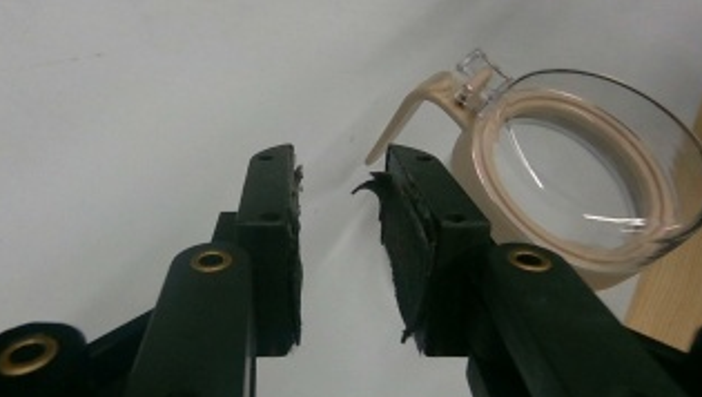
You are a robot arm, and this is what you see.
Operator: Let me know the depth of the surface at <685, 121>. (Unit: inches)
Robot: 15.2 inches
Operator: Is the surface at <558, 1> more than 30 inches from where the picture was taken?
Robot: no
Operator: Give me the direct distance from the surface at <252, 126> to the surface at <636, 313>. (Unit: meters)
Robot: 0.237 meters
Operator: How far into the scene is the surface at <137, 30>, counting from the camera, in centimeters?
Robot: 28.6 centimeters
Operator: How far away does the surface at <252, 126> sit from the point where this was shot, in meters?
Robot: 0.272 meters
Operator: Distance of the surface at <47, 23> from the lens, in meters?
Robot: 0.269 meters
